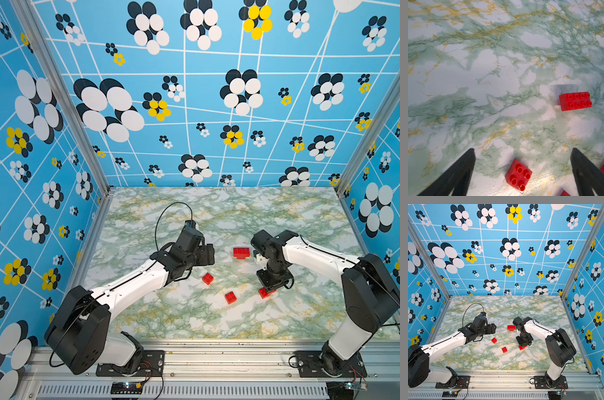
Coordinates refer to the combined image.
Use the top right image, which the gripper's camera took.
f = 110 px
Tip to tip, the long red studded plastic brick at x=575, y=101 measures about 2.6 inches.
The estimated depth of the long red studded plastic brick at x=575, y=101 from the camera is 8.7 inches.
